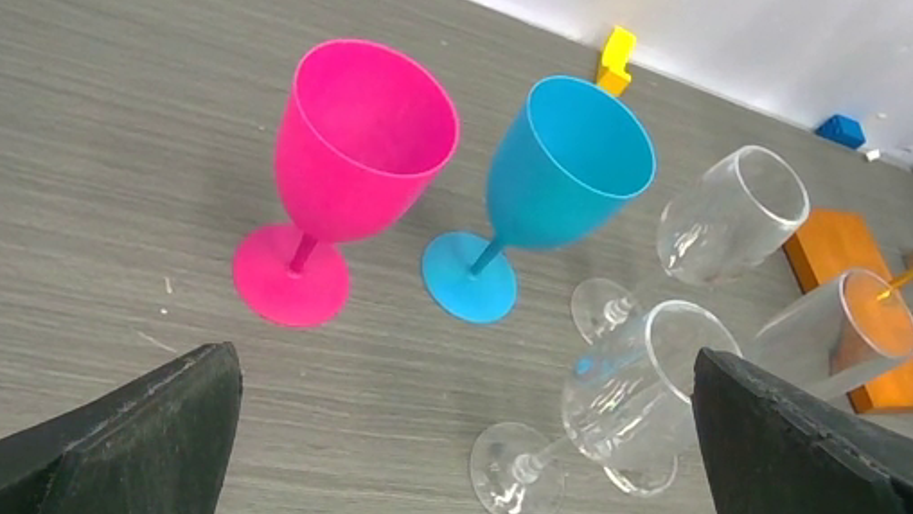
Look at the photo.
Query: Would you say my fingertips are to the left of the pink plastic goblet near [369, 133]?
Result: no
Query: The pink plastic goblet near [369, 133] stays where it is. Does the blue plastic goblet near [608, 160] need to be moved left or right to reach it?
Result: left
